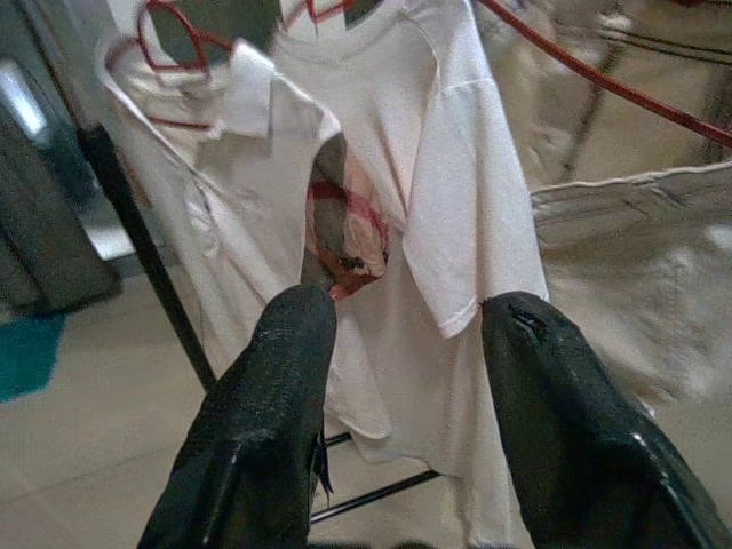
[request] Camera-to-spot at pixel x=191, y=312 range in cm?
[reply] 61.4
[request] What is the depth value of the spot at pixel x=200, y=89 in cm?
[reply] 44.1
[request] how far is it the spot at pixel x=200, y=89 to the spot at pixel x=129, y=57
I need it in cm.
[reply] 8.7
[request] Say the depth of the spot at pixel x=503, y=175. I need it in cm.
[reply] 36.1
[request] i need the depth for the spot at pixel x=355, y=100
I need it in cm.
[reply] 47.1
